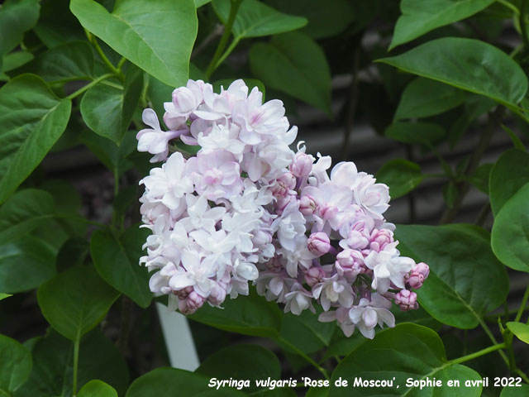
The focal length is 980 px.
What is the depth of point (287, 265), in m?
0.342
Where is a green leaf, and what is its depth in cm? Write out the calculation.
Position in the image: (461, 60)
Opposite edges: (378, 60), (526, 82)
Size in pixels = sqrt((526 - 378)**2 + (82 - 60)**2) = 150 px
Real size ~ 6.8 cm
Depth = focal length * real size / size in pixels = 980 * 6.8 / 150 = 44.4 cm
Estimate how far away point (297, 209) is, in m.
0.339
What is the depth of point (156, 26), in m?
0.377
